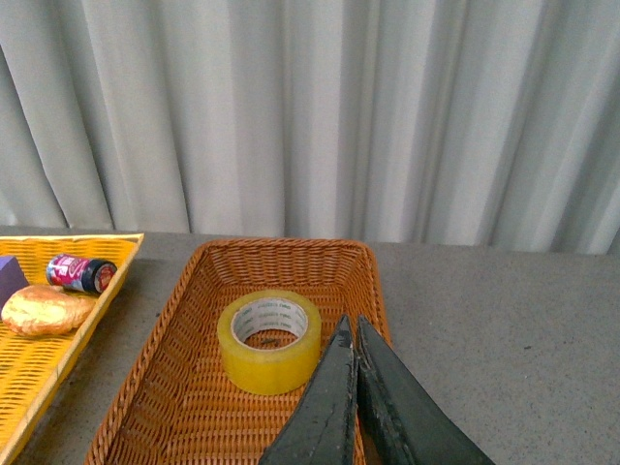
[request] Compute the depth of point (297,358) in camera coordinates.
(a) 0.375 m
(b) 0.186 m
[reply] a
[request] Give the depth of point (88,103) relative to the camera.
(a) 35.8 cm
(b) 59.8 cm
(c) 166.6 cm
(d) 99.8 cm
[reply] b
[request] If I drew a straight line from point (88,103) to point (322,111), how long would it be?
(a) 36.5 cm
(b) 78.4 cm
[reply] a
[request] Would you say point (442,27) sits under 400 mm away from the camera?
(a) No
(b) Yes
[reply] a
